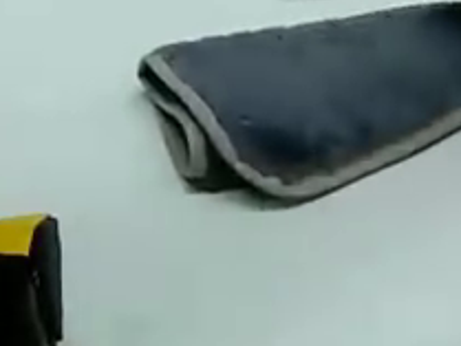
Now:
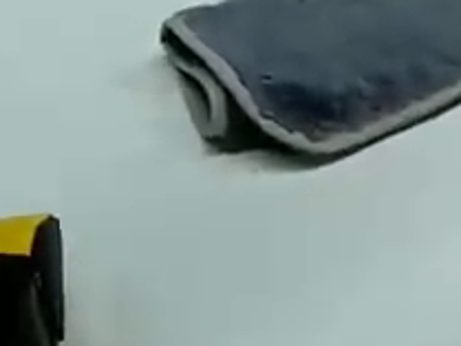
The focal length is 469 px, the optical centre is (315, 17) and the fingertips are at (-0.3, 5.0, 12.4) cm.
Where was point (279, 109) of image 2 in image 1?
[254, 152]
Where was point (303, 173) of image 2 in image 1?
[279, 212]
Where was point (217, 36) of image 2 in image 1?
[195, 74]
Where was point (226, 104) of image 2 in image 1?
[204, 145]
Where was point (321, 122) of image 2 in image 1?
[295, 166]
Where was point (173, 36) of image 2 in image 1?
[151, 73]
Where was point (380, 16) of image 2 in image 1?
[358, 57]
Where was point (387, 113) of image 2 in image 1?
[360, 156]
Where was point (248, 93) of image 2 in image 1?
[225, 135]
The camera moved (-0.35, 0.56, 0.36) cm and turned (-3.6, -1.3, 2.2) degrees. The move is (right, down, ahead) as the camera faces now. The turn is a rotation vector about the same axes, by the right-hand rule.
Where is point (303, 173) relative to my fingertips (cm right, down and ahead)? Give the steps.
Match in image 1: (279, 212)
Lens distortion: too large to triangulate
Estimated depth ≈ 19.0 cm
Right of the camera ≈ -0.5 cm
Down from the camera ≈ 6.6 cm
Offset = (right, down, depth) - fingertips = (-0.5, 6.6, 19.0) - (-0.3, 5.0, 12.4) = (-0.2, 1.6, 6.6) cm
Between the fingers? no
